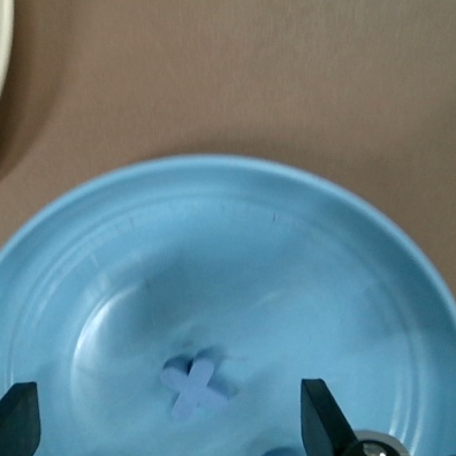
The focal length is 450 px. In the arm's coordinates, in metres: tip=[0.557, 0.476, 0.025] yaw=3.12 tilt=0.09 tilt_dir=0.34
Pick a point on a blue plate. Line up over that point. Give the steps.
Blue plate: at (244, 259)
Going straight down, the gripper lands at: (177, 362)
Offset right in the image ≈ 0.028 m
Offset up in the image ≈ 0.043 m
Image right, in the arm's axes = (cos(yaw), sin(yaw)) = (cos(3.12), sin(3.12)) = (-1.000, 0.022)
Image up, in the arm's axes = (-sin(yaw), cos(yaw)) = (-0.022, -1.000)
Move = offset right × image right + offset up × image up = 0.028 × (-1.000, 0.022) + 0.043 × (-0.022, -1.000) = (-0.029, -0.042) m
New position = tip + move = (0.557, 0.476) + (-0.029, -0.042) = (0.528, 0.434) m
Distance to move = √((-0.029)² + (-0.042)²) = 0.051 m
Already lined up (within 0.02 m)? 0.051 ≥ 0.02, so no
